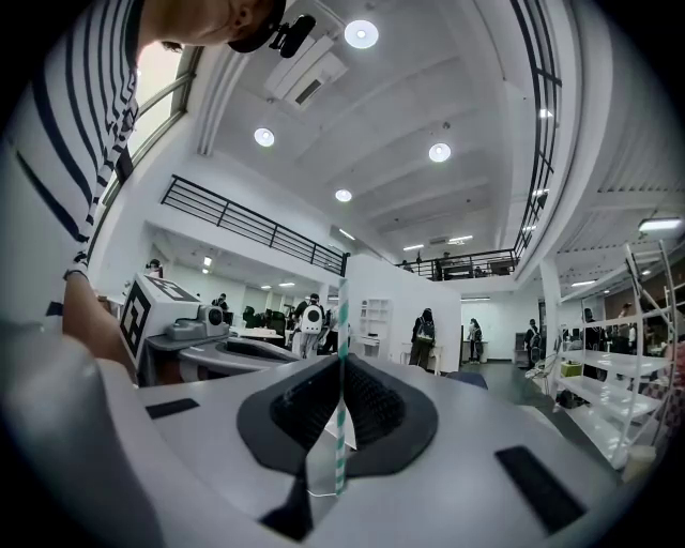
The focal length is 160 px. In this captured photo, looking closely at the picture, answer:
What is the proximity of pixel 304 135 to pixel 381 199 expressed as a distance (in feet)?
12.189

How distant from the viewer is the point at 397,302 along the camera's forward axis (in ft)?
14.771

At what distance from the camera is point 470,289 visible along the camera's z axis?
434.8 centimetres

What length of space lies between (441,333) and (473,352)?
8.034 ft

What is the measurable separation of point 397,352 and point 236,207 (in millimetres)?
5950

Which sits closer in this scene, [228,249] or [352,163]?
[228,249]

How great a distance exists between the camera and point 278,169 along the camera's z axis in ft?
15.279

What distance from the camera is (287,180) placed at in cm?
490.5

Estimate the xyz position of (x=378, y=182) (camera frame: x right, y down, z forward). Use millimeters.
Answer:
(1254, -3362, 5335)

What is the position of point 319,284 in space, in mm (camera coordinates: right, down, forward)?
(-855, 330, 5596)

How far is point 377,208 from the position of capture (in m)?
6.655

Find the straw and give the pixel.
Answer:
(339, 407)

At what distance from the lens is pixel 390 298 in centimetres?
468.8

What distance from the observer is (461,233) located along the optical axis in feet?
22.674

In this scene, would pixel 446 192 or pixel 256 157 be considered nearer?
pixel 256 157

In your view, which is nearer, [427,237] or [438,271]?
[438,271]

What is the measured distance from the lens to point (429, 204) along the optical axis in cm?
584.6

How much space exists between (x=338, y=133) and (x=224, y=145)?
3.546 meters
